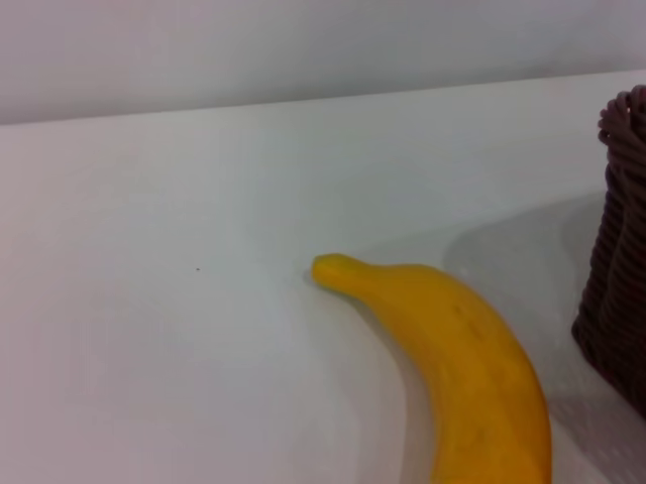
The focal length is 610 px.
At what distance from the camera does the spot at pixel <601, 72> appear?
I'd say 500mm.
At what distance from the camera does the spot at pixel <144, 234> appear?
I'd say 293mm.
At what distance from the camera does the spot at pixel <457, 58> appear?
I'd say 445mm.
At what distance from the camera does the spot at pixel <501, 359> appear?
I'd say 207mm.
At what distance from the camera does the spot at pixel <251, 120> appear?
I'd say 374mm.
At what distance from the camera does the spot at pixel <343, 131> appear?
I'd say 378mm.
